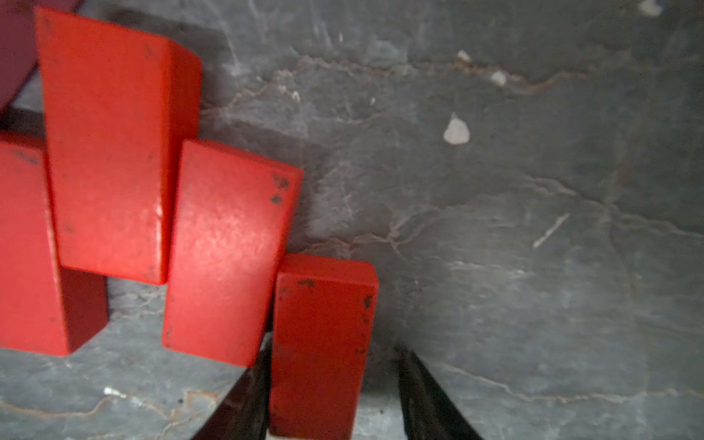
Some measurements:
How far is the surface at (569, 395) away from the surface at (317, 303)? Roughly is fine. 11cm
Find the real distance, not the image one, between the red block at pixel (319, 343) and the surface at (261, 198). Roughly is fine. 4cm
How far back from the lens is the red block at pixel (319, 343)? Roughly is fine. 7cm
